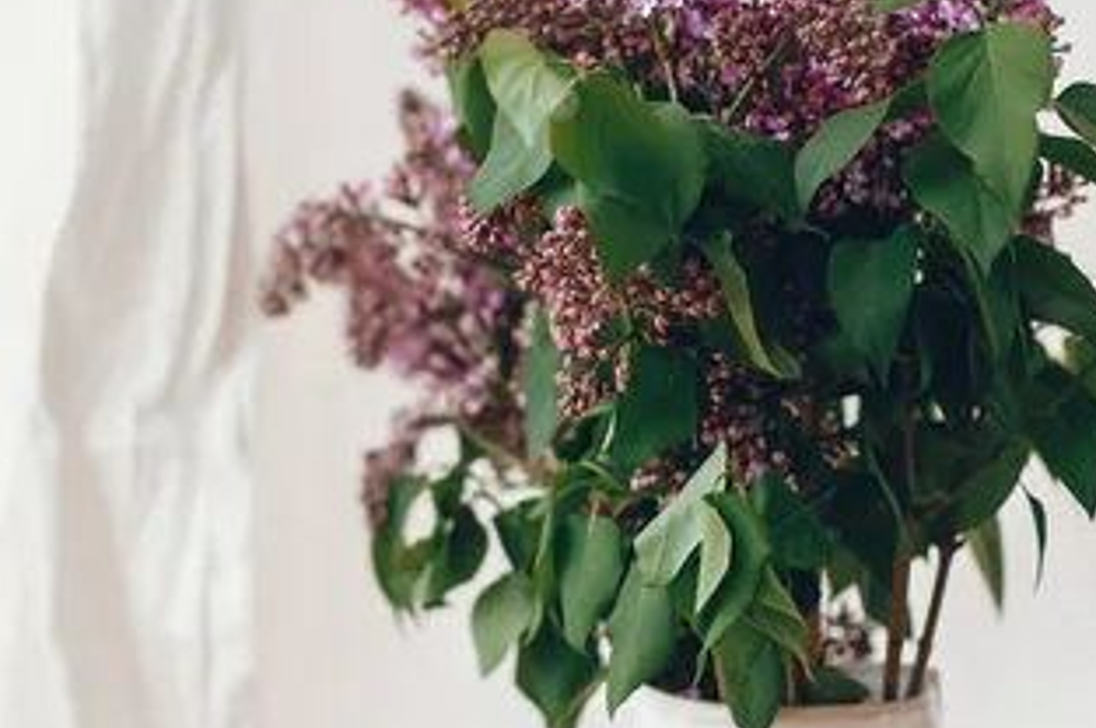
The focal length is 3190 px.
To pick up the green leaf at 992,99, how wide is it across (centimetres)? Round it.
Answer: 4 cm.
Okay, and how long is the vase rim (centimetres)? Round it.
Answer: 11 cm.
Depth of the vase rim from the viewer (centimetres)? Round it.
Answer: 126 cm.
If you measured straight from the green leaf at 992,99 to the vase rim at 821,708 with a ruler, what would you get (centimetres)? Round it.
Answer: 27 cm.
